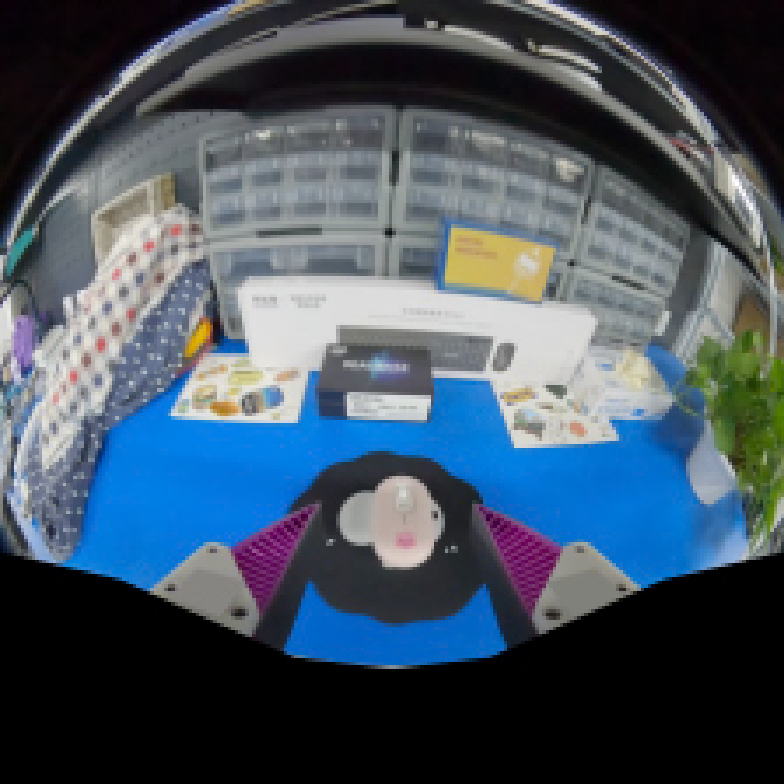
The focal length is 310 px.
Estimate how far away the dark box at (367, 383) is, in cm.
39.4
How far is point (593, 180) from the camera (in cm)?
28.4
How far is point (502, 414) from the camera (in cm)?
42.6
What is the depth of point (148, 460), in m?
0.313
